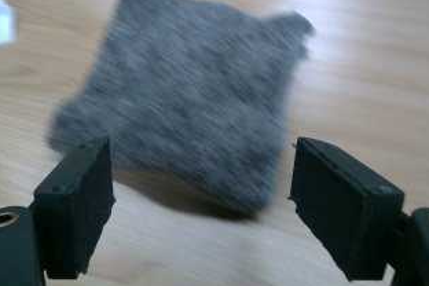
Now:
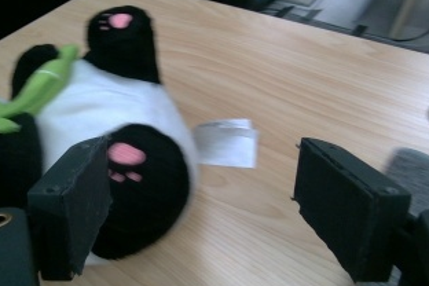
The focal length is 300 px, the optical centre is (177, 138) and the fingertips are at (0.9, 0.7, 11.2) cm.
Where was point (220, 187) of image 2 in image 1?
out of view
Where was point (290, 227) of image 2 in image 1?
[39, 79]
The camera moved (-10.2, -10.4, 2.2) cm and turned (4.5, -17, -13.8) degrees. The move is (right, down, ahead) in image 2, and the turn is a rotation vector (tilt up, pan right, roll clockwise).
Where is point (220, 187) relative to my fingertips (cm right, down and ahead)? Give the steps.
Same point in image 1: out of view, so can't triangulate
Depth by eye ≈ 24.3 cm
Right of the camera = (x − centre x) × depth ÷ focal length = (220 − 177) × 24.3 ÷ 300 = 3.5 cm
Down from the camera = (y − centre y) × depth ÷ focal length = (187 − 138) × 24.3 ÷ 300 = 4.0 cm
Offset = (right, down, depth) − fingertips = (3.5, 4.0, 24.3) − (0.9, 0.7, 11.2) = (2.6, 3.3, 13.1) cm
Between the fingers? no
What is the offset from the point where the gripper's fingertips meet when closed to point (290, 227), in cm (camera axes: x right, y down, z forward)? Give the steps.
Same point in image 1: (39, 79)
Lens distortion: small
Without the rotation = (39, 79) rotated by (-4.5, 17, 13.8) degrees = (150, 89)
Parallax in x = 150 − 290 = -140 px
Pixels from centre = 150 − 177 = -27 px
Depth = (focal length × move right − pixels from centre × move ahead) ÷ parallax = (300 × (-10.2) − (-27) × 2.2) ÷ (-140) = (-3060 − (-59.4)) ÷ (-140) = -3000.6 ÷ (-140) = 21.4 cm
Right of the camera = (x − centre x) × depth ÷ focal length = (290 − 177) × 21.4 ÷ 300 = 8.1 cm
Down from the camera = (y − centre y) × depth ÷ focal length = (227 − 138) × 21.4 ÷ 300 = 6.3 cm
Offset = (right, down, depth) − fingertips = (8.1, 6.3, 21.4) − (0.9, 0.7, 11.2) = (7.2, 5.6, 10.2) cm
Between the fingers? no
